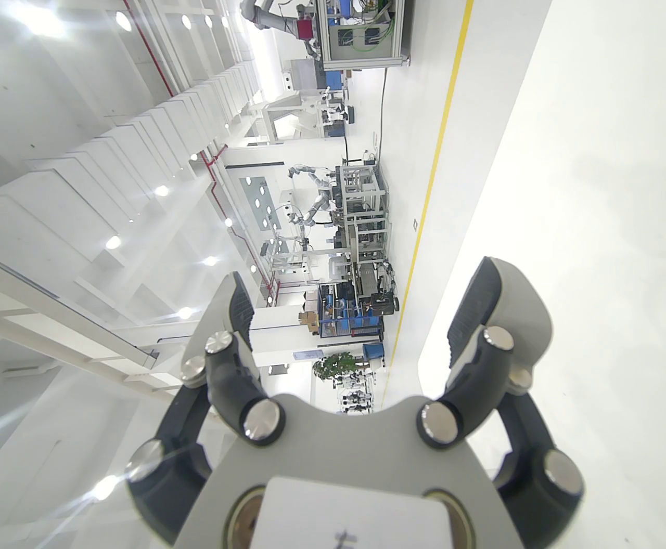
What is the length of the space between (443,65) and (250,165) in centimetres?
480.5

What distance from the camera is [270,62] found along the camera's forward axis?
434.3 cm

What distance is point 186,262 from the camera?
4893 millimetres

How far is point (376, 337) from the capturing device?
5.904 m

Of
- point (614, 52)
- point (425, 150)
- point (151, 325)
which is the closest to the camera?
point (614, 52)

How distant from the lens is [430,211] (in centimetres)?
235.9

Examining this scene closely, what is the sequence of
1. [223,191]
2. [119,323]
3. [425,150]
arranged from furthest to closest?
[223,191] → [119,323] → [425,150]

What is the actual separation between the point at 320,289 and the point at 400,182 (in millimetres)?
3306

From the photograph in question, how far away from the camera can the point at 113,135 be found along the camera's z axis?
2.387 metres

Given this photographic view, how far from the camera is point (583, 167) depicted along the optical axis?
20.5cm

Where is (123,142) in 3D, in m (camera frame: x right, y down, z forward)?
(-2.469, -1.229, 2.484)

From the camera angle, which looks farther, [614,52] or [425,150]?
[425,150]

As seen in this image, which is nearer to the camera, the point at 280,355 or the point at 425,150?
the point at 425,150

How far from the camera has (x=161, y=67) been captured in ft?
9.488

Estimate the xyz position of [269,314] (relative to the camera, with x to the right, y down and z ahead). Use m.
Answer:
(-2.159, 1.505, 5.976)

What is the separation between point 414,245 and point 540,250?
2.766 meters

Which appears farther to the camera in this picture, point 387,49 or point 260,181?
point 260,181

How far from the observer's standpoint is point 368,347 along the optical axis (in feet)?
19.234

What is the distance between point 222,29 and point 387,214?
158.60 inches

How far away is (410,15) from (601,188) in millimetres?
3390

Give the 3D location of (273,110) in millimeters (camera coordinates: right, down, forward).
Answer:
(-1552, -2853, 4519)

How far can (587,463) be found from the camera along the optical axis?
224mm

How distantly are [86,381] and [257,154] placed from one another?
5.000 metres
